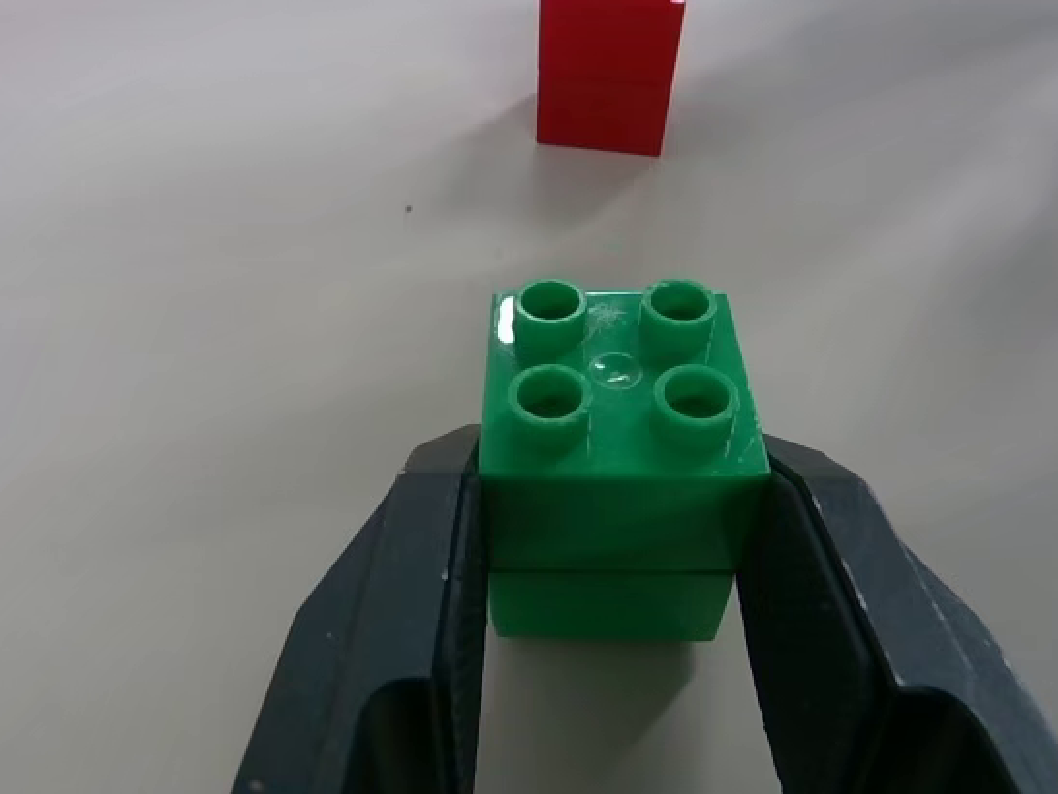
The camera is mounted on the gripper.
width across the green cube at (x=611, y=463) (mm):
31
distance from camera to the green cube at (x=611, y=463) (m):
0.081
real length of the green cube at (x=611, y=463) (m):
0.046
